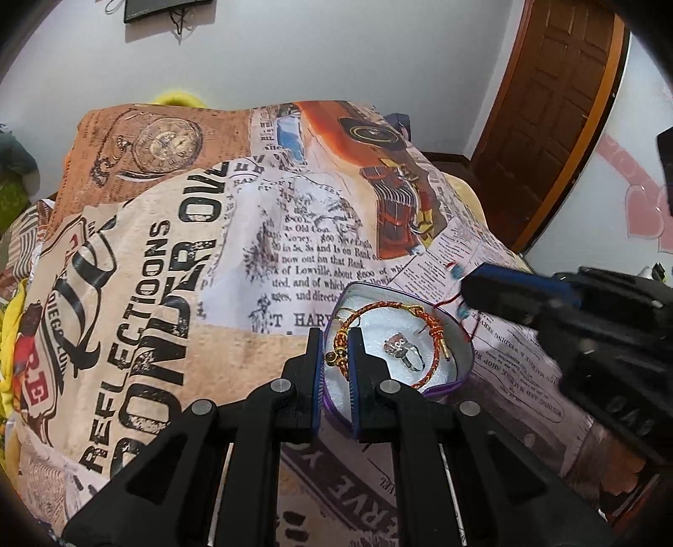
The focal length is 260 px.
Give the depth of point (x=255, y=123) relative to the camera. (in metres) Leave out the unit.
0.515
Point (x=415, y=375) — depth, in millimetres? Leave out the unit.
142
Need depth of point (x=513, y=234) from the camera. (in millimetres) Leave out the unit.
1356
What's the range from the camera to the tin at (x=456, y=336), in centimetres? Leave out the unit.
15.4
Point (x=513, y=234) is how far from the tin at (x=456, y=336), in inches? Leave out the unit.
63.6
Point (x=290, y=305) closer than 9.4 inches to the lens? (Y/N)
Y
